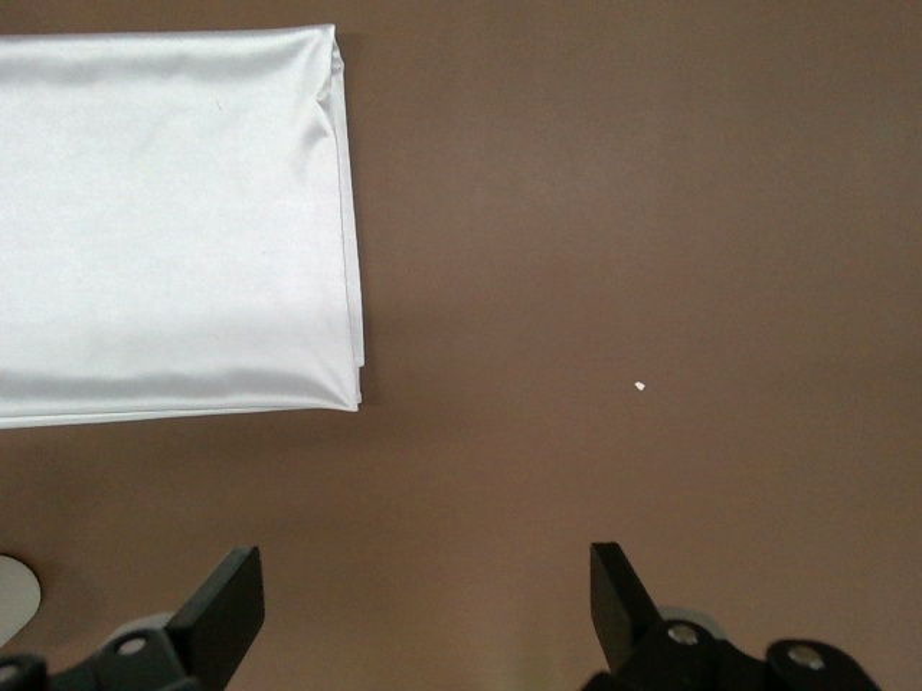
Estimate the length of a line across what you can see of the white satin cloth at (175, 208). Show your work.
Actual size ~ 34.6 cm
Endpoints: (169, 34), (183, 414)
Size in pixels = sqrt((183 - 169)**2 + (414 - 34)**2) = 380 px
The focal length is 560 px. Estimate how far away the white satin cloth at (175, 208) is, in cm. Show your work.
Distance = focal length * actual size / size in pixels = 560 * 34.6 / 380 = 51.0 cm
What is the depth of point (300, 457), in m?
0.567
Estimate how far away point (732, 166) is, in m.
0.530
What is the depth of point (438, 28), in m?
0.498
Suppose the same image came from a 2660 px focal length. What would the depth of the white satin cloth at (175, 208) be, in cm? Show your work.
Distance = focal length * actual size / size in pixels = 2660 * 34.6 / 380 = 242.2 cm
